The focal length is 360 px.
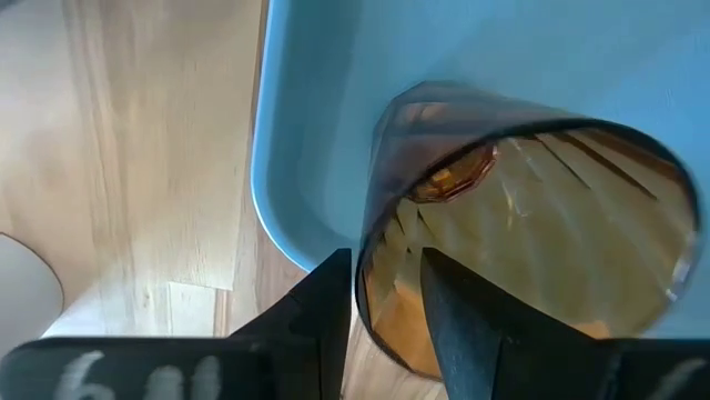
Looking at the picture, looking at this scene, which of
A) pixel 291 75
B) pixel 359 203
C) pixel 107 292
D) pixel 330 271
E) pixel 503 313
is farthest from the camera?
pixel 107 292

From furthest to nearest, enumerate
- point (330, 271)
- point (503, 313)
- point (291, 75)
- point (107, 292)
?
point (107, 292)
point (291, 75)
point (330, 271)
point (503, 313)

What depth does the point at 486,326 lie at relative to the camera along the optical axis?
0.212 feet

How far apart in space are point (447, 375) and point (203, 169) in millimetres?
172

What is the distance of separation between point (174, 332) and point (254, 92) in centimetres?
19.0

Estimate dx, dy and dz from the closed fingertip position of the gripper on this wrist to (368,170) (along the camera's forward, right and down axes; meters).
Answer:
(0.097, -0.004, -0.038)

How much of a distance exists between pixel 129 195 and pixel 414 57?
17.9cm

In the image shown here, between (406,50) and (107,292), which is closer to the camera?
(406,50)

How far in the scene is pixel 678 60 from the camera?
0.18 meters

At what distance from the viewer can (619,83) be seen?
188 mm

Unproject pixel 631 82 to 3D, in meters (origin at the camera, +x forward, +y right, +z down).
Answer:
(0.187, 0.145, -0.064)

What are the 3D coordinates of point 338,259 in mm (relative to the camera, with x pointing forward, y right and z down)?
(96, -5, 15)

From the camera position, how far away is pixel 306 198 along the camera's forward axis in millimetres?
207

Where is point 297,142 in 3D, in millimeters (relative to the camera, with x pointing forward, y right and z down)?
(191, -32, -32)

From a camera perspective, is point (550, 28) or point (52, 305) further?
point (52, 305)

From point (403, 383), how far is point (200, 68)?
27.8 cm

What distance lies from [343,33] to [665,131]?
7.40 inches

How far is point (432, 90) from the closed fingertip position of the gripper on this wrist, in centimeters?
10.2

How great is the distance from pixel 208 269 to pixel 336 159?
117 millimetres

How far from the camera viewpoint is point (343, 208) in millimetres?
215

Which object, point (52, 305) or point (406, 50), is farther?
point (52, 305)

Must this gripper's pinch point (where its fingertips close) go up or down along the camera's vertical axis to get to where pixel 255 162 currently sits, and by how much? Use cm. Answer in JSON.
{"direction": "up", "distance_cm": 4.0}

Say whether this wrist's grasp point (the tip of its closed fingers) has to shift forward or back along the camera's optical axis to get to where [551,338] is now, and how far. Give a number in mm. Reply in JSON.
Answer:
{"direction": "back", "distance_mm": 52}

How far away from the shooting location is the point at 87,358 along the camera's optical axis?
0.04 meters

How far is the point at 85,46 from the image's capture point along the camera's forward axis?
17.1 cm

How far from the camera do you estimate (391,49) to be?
17.6 centimetres

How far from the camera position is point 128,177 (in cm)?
20.4
